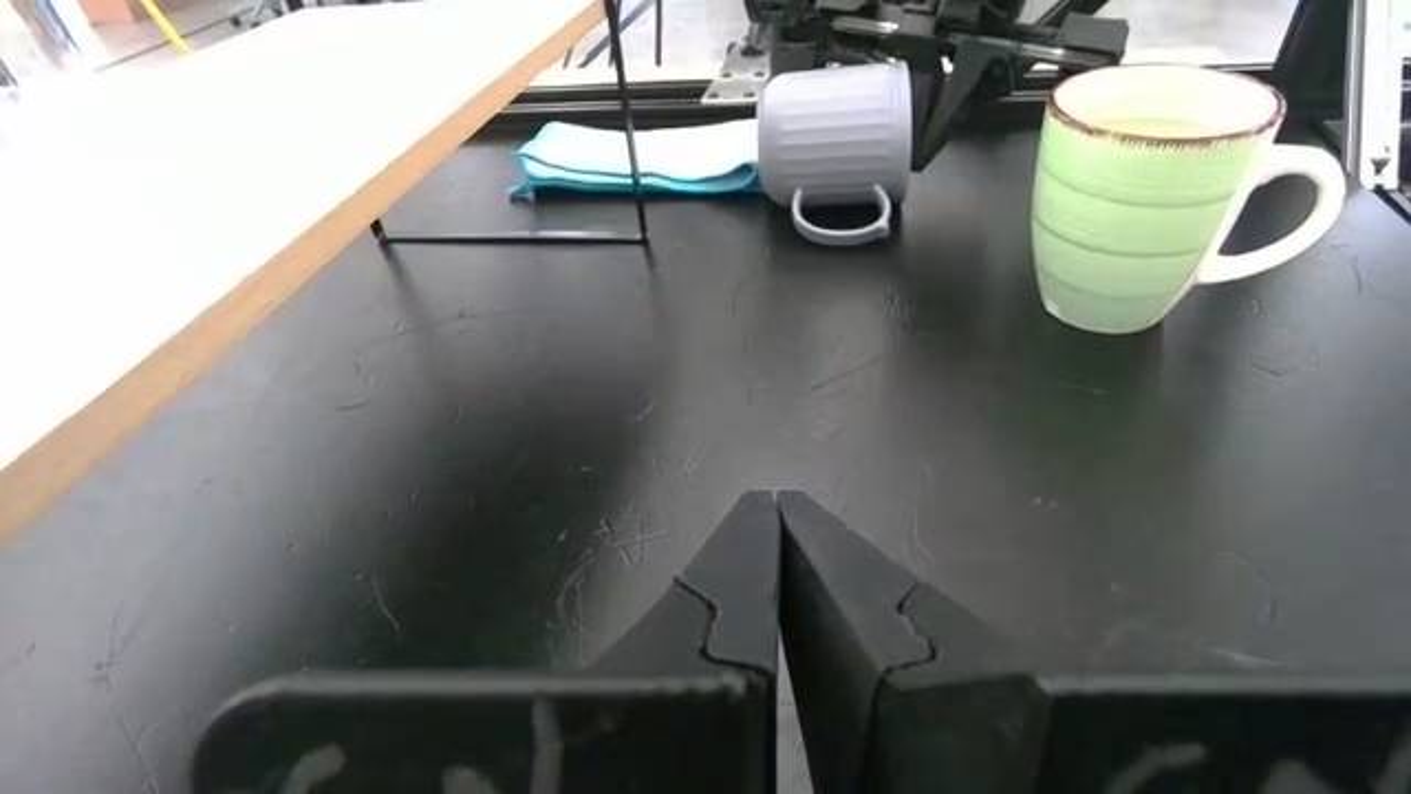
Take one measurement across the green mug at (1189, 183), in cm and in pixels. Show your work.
True size ≈ 10.0 cm
Edge pixels: (1189, 67), (1189, 287)
Size in pixels = 287 - 67 = 220 px
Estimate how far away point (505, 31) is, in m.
0.343
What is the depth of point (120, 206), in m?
0.226
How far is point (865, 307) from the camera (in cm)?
40.4
